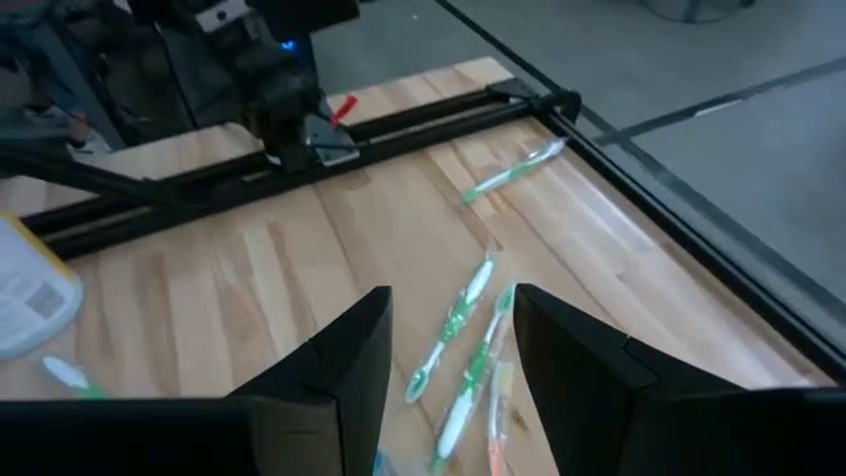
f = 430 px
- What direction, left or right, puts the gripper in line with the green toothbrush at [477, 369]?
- The side of the gripper that the green toothbrush at [477, 369] is on is the right.
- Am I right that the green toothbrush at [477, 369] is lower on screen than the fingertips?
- Yes.
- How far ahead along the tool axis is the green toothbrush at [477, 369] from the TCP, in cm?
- The axial distance from the jaws to the green toothbrush at [477, 369] is 22.7 cm.
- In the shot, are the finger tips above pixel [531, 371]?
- Yes.
